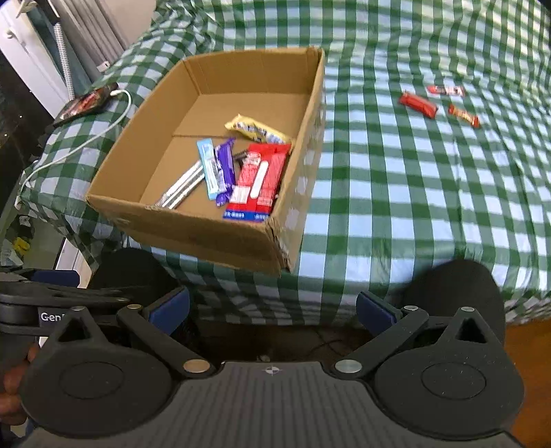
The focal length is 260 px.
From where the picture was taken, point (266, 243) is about 250 mm away.
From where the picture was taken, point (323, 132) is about 422 mm away.
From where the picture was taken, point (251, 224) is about 225 mm away.
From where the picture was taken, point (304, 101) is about 436 mm away.
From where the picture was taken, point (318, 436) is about 35 mm away.
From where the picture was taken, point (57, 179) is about 294 mm away.
